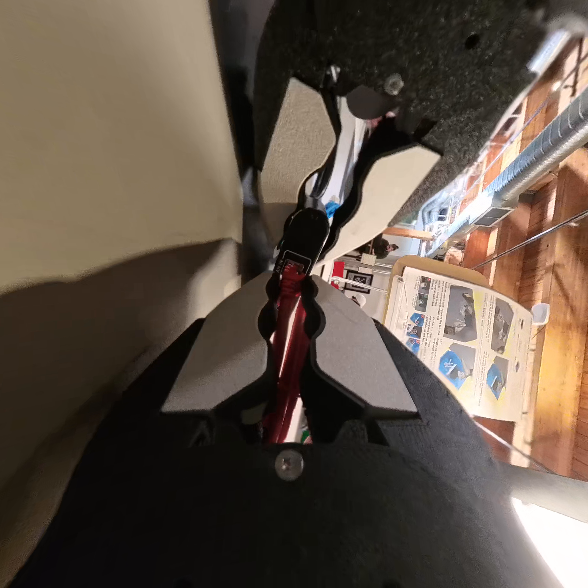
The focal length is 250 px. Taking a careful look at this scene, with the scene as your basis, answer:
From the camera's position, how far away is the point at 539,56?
379.0 cm

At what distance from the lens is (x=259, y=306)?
0.101 metres

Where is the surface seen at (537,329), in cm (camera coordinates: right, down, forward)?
(289.3, 41.6, 292.5)

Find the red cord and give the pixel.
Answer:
(292, 345)

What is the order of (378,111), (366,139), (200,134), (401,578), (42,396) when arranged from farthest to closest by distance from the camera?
(366,139) > (378,111) > (200,134) > (42,396) > (401,578)

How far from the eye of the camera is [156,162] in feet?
0.263

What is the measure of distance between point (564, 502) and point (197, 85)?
2.438ft

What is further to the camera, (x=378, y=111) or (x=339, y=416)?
(x=378, y=111)

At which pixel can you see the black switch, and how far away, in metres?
[303,238], 0.136 metres

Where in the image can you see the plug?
(291, 277)

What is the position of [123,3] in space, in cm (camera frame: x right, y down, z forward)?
(-4.3, -7.3, 6.2)

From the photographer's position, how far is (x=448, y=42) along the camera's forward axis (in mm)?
77

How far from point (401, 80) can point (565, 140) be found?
3936 mm

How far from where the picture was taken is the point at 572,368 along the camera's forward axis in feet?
8.827

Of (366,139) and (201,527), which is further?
(366,139)

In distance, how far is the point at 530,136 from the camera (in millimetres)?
4194

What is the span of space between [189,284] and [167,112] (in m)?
0.062

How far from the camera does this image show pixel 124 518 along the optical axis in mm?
43

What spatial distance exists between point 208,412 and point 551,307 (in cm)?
404.2

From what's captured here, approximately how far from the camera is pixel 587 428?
2.503 meters
